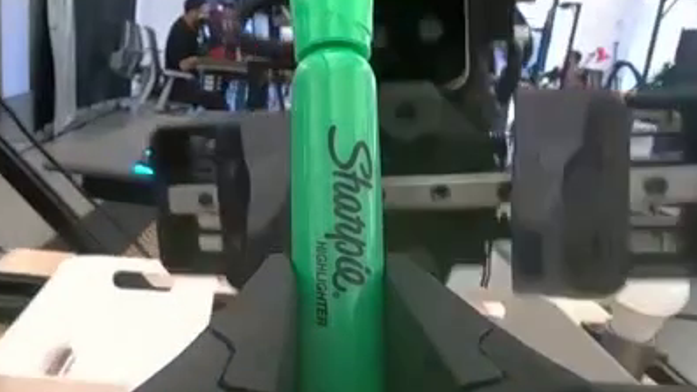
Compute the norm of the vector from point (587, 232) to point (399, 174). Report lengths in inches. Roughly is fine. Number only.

2

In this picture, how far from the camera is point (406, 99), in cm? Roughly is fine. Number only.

20

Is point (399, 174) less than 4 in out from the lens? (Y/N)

N.

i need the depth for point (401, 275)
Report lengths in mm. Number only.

97

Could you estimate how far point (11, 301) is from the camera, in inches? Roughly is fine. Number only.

21

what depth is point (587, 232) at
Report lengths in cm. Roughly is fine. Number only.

17

